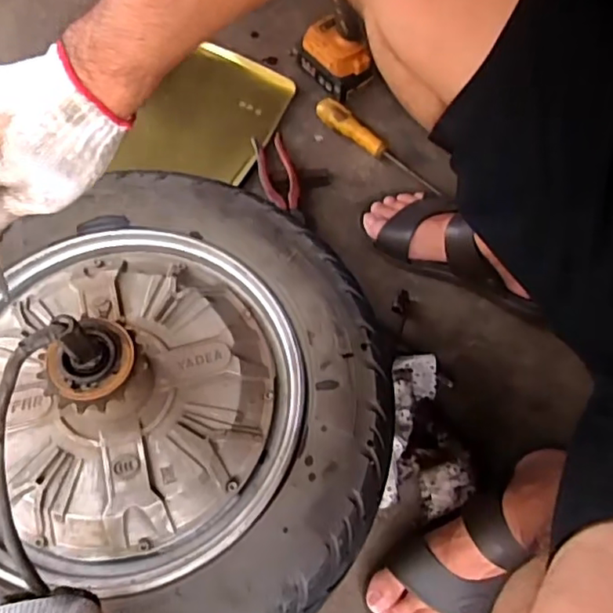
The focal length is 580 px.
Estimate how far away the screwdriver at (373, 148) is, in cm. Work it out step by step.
Opposite edges: (315, 108), (440, 191)
Actual size parallel to the image plane ≈ 20.0 cm
Size in pixels = sqrt((440 - 315)^2 + (191 - 108)^2) = 150 px
Distance from the camera = focal length * actual size / size in pixels = 580 * 20.0 / 150 = 77.3 cm
